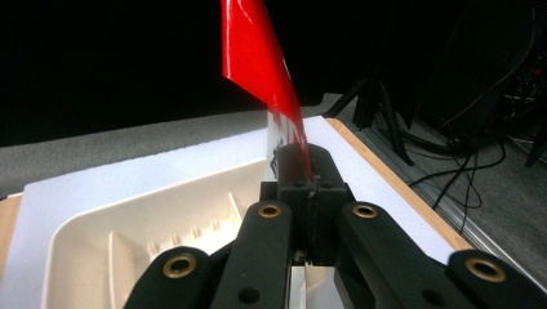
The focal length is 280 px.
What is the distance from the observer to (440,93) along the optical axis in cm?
127.4

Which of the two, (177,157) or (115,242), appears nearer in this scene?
(115,242)

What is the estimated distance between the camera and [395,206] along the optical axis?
397 millimetres

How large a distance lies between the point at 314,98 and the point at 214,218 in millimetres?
1237

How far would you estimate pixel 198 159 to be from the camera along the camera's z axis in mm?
454

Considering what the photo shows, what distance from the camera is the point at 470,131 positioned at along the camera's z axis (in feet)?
4.340

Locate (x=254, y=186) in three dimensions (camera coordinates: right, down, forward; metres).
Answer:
(-0.022, 0.039, 0.341)

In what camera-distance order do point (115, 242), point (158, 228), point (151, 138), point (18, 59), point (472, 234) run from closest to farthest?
1. point (115, 242)
2. point (158, 228)
3. point (18, 59)
4. point (472, 234)
5. point (151, 138)

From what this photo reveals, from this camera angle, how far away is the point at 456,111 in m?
1.248

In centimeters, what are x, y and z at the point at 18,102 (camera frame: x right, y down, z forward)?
(-92.4, -18.9, 101.3)

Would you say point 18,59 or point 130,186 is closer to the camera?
point 130,186

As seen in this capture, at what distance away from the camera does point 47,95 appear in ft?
3.404

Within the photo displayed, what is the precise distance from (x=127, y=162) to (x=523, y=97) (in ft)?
5.567

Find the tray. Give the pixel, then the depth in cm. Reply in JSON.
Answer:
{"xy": [147, 219], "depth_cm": 30.1}

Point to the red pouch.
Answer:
(263, 71)

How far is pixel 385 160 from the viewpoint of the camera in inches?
54.43

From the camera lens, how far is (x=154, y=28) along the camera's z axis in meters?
1.012

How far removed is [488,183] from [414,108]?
474 millimetres

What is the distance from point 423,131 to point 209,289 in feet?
5.545
